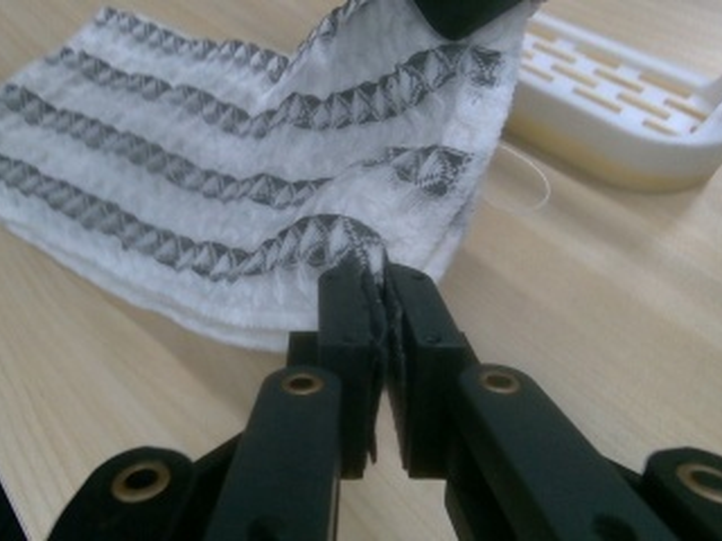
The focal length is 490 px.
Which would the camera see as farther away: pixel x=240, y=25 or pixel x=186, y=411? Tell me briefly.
Of pixel x=240, y=25 and pixel x=186, y=411, the camera is farther from pixel x=240, y=25.
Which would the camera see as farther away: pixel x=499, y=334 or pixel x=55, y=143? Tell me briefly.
Of pixel x=499, y=334 and pixel x=55, y=143, the camera is farther from pixel x=55, y=143.
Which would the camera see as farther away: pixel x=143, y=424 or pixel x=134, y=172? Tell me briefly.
Of pixel x=143, y=424 and pixel x=134, y=172, the camera is farther from pixel x=134, y=172.
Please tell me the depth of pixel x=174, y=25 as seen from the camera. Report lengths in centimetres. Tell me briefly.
The z-distance from the camera to pixel x=174, y=25 is 26.9 cm.
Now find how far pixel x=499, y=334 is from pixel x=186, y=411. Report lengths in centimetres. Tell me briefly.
The real-world distance between pixel x=186, y=411 and pixel x=499, y=334 is approximately 10.4 cm.
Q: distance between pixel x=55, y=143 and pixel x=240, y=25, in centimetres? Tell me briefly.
A string stretched from pixel x=55, y=143 to pixel x=240, y=25 would measure 11.9 cm.
